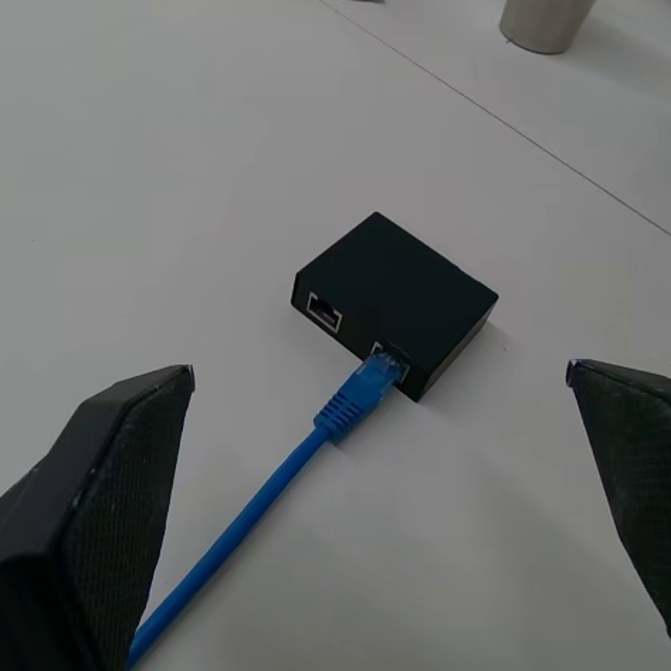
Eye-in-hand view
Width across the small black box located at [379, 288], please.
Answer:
5.6 centimeters
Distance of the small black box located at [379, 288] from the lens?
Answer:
18.5 centimeters
